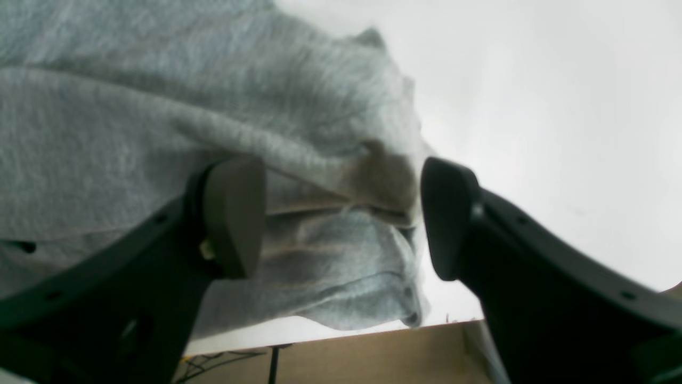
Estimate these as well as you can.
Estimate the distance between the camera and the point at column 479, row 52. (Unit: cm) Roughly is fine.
20
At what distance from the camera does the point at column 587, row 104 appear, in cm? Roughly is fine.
22
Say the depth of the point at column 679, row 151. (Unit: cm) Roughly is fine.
24
